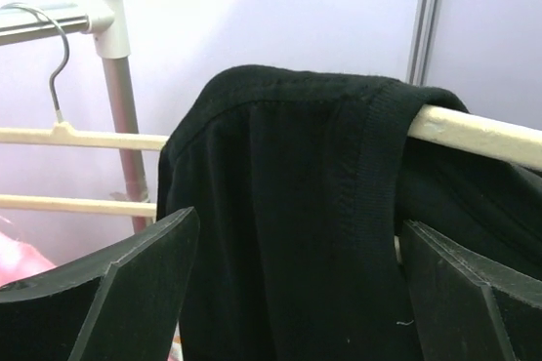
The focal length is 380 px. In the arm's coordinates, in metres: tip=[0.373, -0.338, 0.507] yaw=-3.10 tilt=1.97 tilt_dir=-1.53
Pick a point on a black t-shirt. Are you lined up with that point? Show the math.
Black t-shirt: pixel (294, 191)
Where the gripper would land if it went straight down: (298, 222)
Gap right in the image ~ -0.002 m
Gap up in the image ~ 0.003 m
Image right, in the arm's axes = (cos(yaw), sin(yaw)) = (cos(-3.10), sin(-3.10)) = (-0.999, -0.042)
Image up, in the arm's axes = (-sin(yaw), cos(yaw)) = (0.042, -0.999)
Move = gap right * image right + gap up * image up = -0.002 * (-0.999, -0.042) + 0.003 * (0.042, -0.999) = (0.002, -0.003) m
Target = tip + move = (0.373, -0.338) + (0.002, -0.003) = (0.375, -0.341) m
Distance to move = sqrt(0.002**2 + (-0.003)**2) = 0.004 m
Lined up (within 0.02 m)? 0.004 < 0.02, so yes
